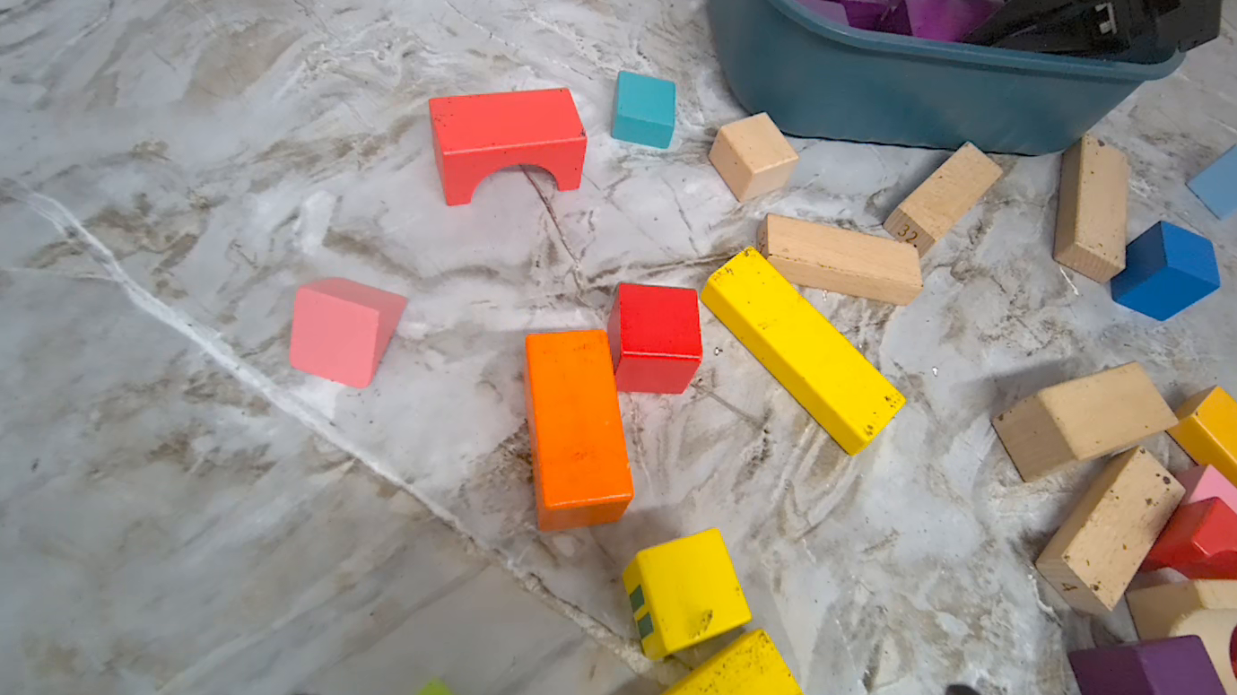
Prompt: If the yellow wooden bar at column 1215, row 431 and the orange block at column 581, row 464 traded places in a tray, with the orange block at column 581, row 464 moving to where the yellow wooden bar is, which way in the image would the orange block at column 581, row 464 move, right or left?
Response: right

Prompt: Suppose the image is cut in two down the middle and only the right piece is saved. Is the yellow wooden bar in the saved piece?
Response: yes

